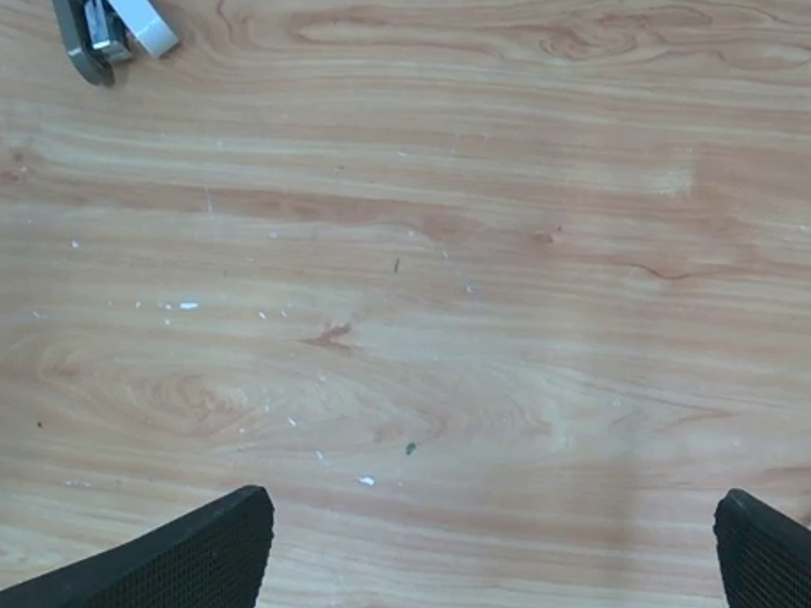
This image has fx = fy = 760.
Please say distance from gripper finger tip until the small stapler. 14.1 inches
